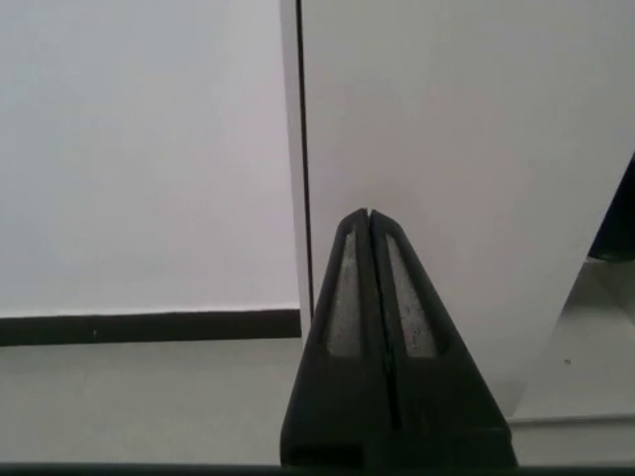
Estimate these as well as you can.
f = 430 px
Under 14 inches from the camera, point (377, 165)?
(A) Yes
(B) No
A
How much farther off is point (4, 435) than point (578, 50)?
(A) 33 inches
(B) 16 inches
B
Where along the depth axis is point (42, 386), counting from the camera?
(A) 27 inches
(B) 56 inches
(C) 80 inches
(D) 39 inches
A
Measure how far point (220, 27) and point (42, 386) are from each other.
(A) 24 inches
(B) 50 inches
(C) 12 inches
A
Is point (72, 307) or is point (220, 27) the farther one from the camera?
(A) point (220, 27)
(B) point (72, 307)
B
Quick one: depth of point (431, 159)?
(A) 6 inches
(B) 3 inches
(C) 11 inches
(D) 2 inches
C
